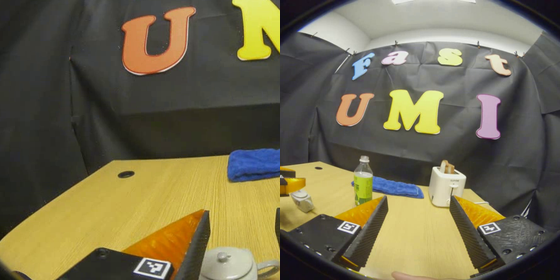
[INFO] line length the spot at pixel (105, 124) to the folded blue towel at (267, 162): 62.0 centimetres
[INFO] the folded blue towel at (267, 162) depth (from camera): 39.7 centimetres
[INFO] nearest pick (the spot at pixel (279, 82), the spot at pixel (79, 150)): The spot at pixel (279, 82)
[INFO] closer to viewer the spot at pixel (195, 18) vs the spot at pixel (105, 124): The spot at pixel (195, 18)
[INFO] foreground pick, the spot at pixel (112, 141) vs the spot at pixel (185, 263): The spot at pixel (185, 263)
